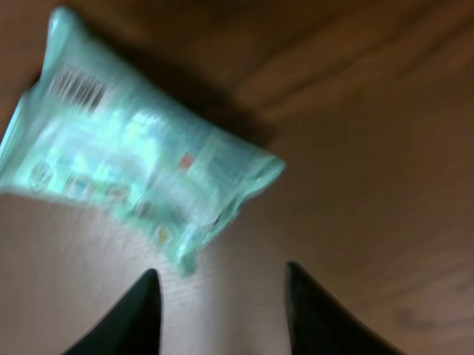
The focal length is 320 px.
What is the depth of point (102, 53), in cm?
14.5
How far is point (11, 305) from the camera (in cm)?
20.1
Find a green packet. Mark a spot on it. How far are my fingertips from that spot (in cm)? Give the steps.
Where the fingertips would meet: pixel (213, 293), depth ≈ 9.5 cm
Green packet: pixel (106, 147), depth ≈ 14.9 cm
Forward = object depth - fingertip depth = 14.9 - 9.5 = 5.4 cm
Right of the fingertips ≈ -5.0 cm
Down from the fingertips ≈ -4.8 cm
Total distance = sqrt(forward^2 + right^2 + down^2) = sqrt(5.4^2 + (-5.0)^2 + (-4.8)^2) = 8.8 cm
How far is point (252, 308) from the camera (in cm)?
23.1
